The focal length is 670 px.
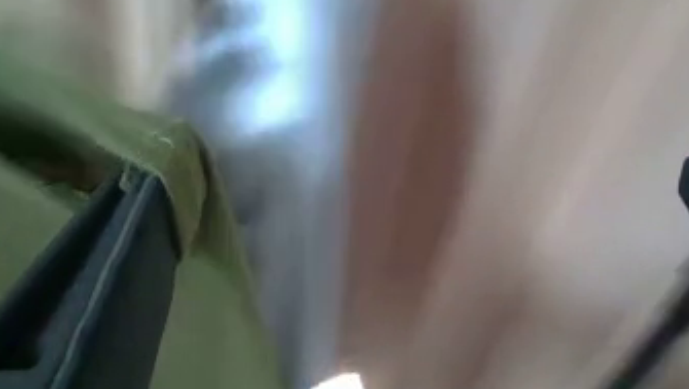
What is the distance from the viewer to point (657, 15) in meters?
0.530

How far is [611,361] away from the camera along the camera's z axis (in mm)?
828

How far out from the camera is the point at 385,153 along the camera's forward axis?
0.737 m

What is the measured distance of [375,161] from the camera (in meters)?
0.749

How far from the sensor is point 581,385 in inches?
34.96

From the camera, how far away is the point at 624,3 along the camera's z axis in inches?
20.98

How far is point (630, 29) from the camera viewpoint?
0.547 m

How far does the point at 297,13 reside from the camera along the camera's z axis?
0.307 m
